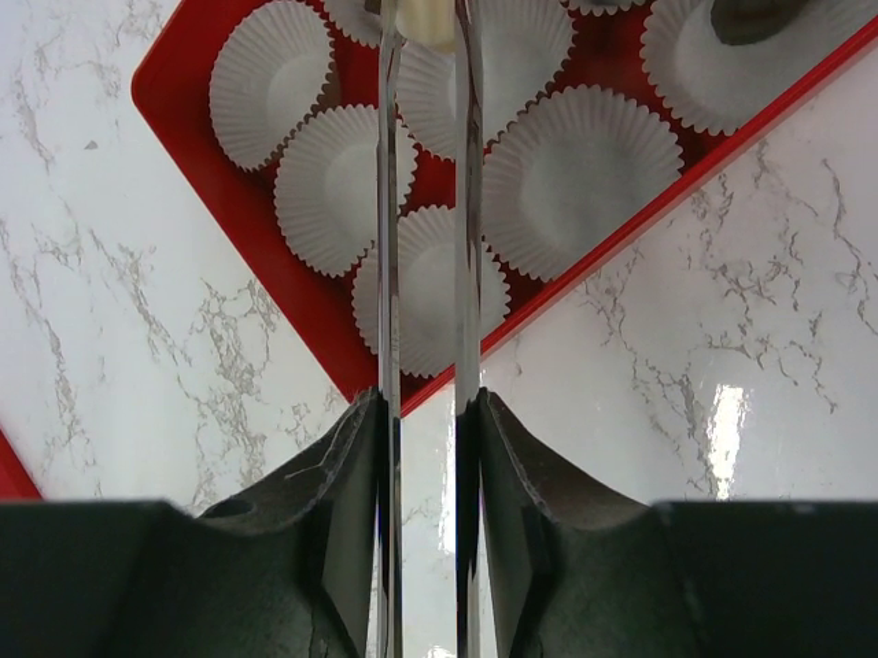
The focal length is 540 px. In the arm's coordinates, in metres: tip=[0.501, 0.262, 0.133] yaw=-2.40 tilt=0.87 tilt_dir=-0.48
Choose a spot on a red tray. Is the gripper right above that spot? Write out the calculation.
Red tray: pixel (172, 103)
Spot straight below the gripper: (521, 358)
Offset right in the picture ≈ -0.158 m
Offset up in the picture ≈ 0.123 m
Picture right, in the arm's axes = (cos(yaw), sin(yaw)) = (cos(-2.40), sin(-2.40)) = (-0.737, -0.675)
Picture up, in the arm's axes = (-sin(yaw), cos(yaw)) = (0.675, -0.737)
Move = offset right × picture right + offset up × picture up = -0.158 × (-0.737, -0.675) + 0.123 × (0.675, -0.737) = (0.199, 0.016) m
New position = tip + move = (0.501, 0.262) + (0.199, 0.016) = (0.700, 0.278) m
Distance to move = √(0.199² + 0.016²) = 0.200 m
Lined up (within 0.02 m)? 0.200 ≥ 0.02, so no
